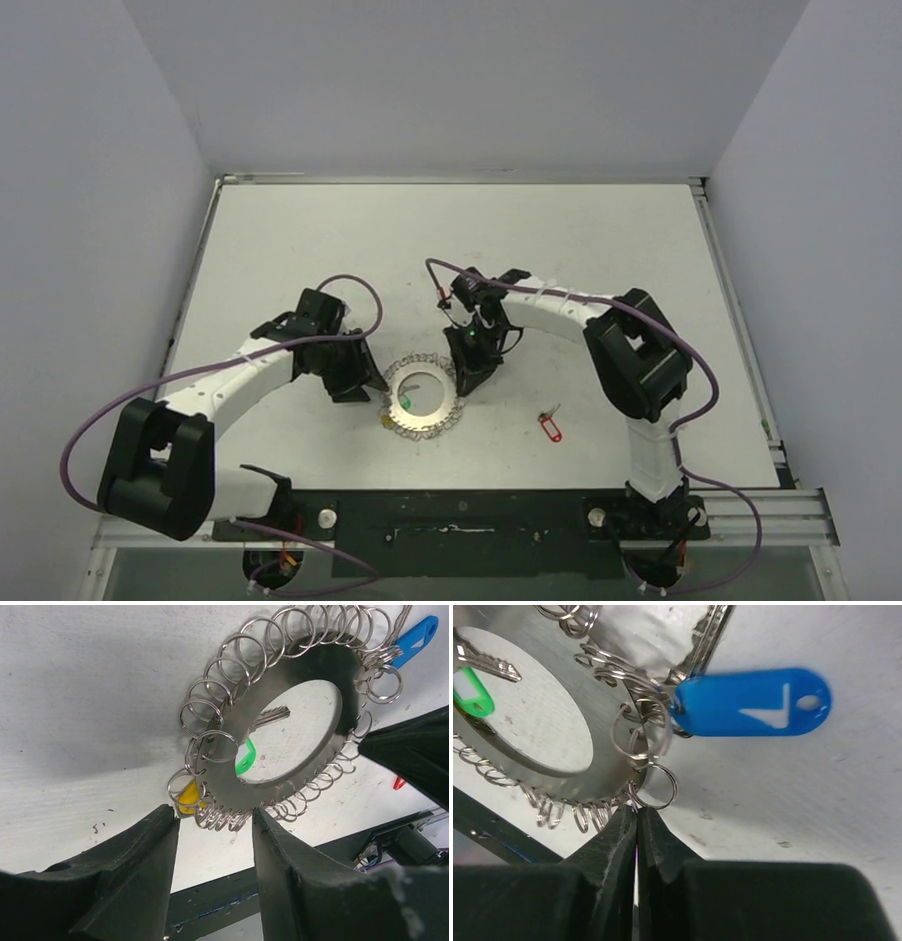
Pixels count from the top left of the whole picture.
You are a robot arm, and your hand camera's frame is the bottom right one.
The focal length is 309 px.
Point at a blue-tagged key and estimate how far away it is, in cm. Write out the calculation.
Location: (752, 702)
Endpoints: (670, 710), (831, 698)
Size in the image = √((831 - 670)² + (710 - 698)²) = 161 px
Actual size ≈ 4.9 cm
Depth = focal length · actual size / size in the image = 309 · 4.9 / 161 = 9.4 cm
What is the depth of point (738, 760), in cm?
11.7
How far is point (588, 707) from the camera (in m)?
0.13
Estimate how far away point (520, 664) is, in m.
0.13
